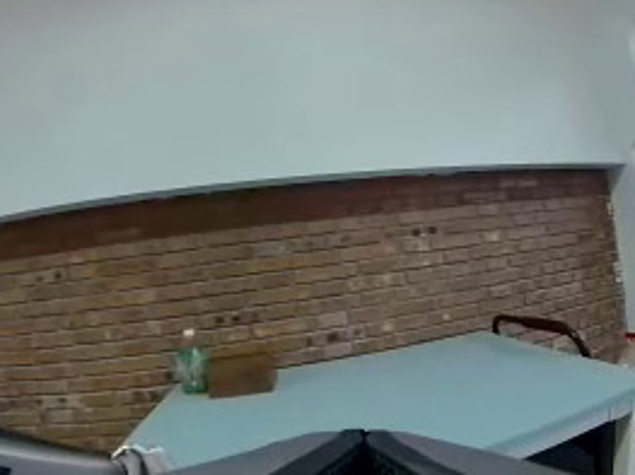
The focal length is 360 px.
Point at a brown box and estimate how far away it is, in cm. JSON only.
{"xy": [240, 367], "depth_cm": 98.3}
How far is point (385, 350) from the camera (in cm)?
133.3
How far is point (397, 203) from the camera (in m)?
1.387
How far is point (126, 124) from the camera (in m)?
1.051
